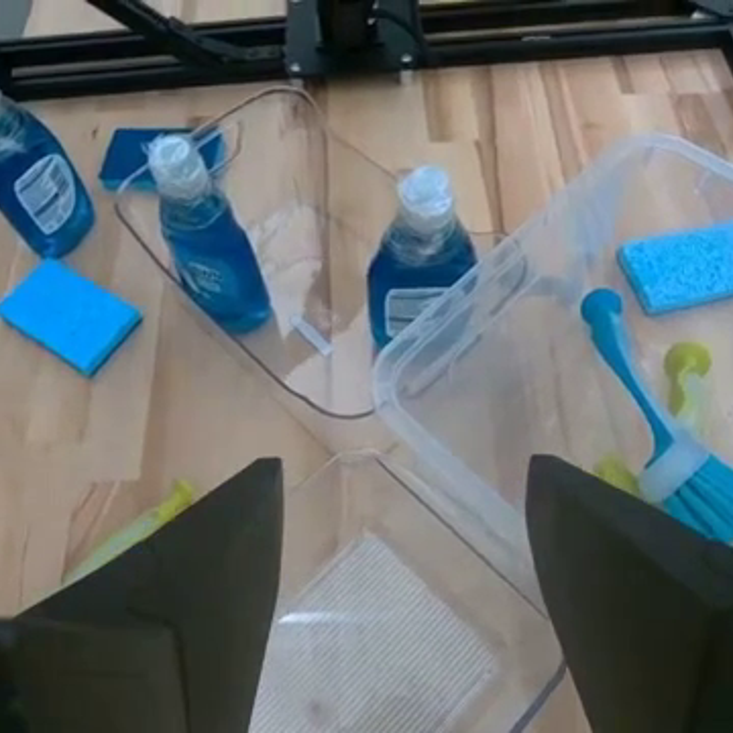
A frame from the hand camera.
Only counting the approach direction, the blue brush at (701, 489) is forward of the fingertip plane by 150 millimeters.
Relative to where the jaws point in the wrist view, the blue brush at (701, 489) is 90 millimeters down.
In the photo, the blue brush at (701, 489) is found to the right of the gripper.
